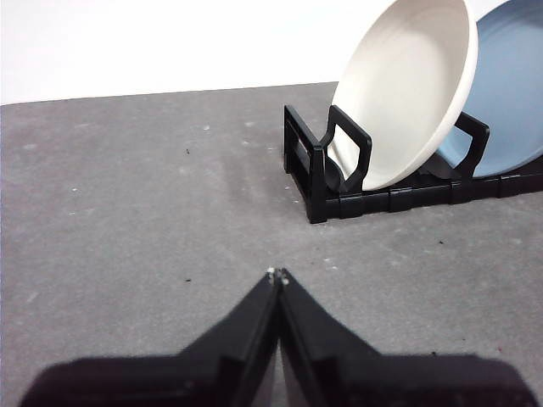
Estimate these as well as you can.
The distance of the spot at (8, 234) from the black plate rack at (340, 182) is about 314 mm.
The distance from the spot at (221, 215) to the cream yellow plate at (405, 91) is 223 mm.
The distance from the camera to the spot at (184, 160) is 482 mm.
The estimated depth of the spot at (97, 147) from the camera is 517 mm.
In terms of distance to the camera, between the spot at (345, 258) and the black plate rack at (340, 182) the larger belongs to the black plate rack at (340, 182).
